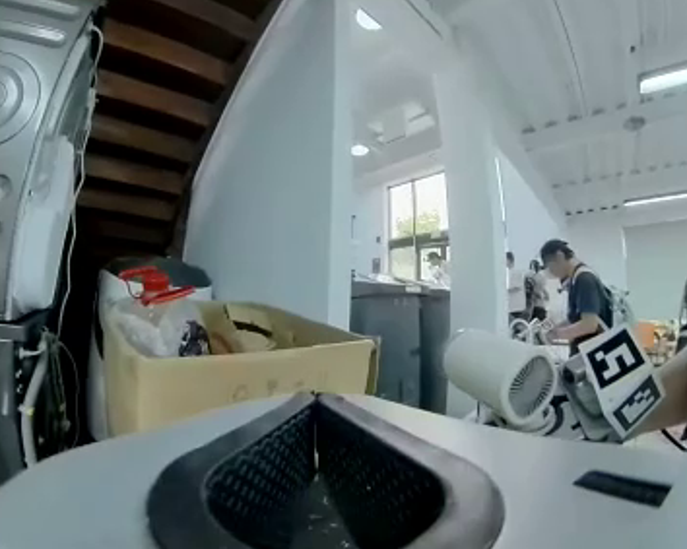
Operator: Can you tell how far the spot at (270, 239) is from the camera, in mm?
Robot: Around 1204 millimetres.
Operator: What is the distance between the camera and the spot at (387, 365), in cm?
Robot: Around 124.5 centimetres.
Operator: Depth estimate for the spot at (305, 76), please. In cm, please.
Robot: Around 112.4 centimetres.
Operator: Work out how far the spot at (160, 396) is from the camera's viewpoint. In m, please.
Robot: Around 0.380 metres.
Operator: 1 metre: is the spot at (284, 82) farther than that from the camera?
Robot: Yes.
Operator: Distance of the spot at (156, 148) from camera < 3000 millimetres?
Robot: Yes.
